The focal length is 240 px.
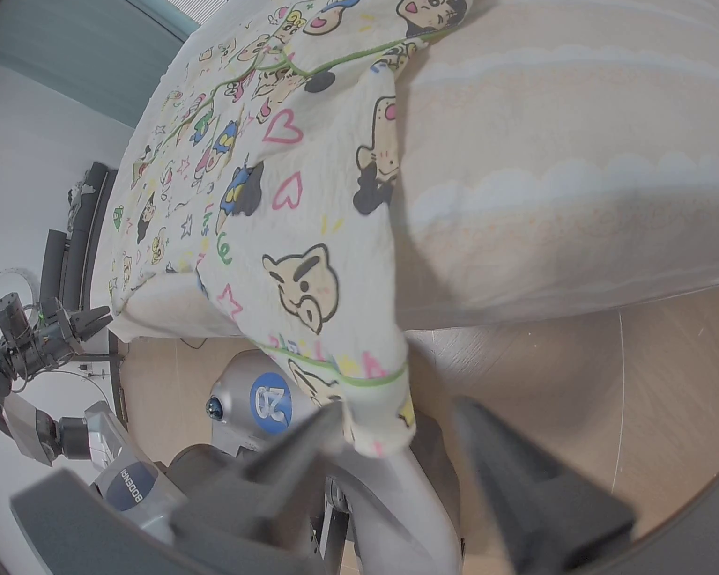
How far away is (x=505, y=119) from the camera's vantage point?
0.266ft

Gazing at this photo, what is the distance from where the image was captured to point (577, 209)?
0.226ft

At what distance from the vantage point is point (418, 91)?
10.1 centimetres

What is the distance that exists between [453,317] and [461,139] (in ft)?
0.293

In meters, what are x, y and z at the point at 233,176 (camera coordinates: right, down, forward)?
(-0.089, -0.075, 0.151)

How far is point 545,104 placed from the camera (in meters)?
0.072

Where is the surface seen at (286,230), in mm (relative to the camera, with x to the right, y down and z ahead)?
(-37, -29, 120)

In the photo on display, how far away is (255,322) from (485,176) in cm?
13.8

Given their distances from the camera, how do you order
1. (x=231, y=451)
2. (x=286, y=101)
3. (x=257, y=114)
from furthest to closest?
(x=231, y=451), (x=257, y=114), (x=286, y=101)

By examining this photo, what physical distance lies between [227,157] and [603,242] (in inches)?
9.56

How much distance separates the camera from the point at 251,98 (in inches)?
6.85

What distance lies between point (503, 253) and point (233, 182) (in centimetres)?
16.7

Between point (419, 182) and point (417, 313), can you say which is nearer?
point (419, 182)

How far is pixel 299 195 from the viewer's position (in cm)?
11.6

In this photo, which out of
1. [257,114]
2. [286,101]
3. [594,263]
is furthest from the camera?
[257,114]

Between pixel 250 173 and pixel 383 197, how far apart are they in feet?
0.304

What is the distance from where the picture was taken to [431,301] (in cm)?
11.7

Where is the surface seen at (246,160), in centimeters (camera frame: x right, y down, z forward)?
(-7.5, -8.0, 14.0)

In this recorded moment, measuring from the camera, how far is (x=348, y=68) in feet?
0.350

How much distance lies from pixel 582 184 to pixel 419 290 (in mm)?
86

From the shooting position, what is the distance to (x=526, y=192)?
7.8cm

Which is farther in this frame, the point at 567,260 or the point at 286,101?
the point at 286,101

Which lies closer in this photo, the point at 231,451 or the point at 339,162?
the point at 339,162
